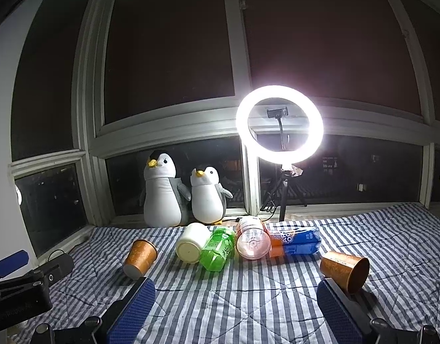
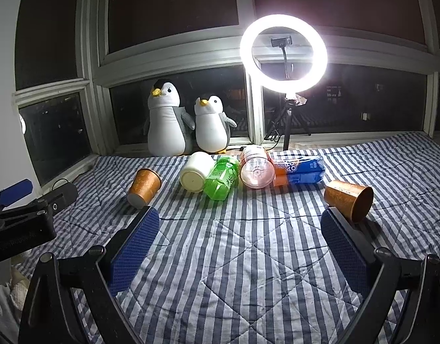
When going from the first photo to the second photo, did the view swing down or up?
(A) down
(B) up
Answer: (A) down
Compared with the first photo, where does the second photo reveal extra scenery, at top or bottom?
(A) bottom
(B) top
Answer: (A) bottom
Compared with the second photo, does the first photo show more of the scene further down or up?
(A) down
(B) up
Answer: (B) up
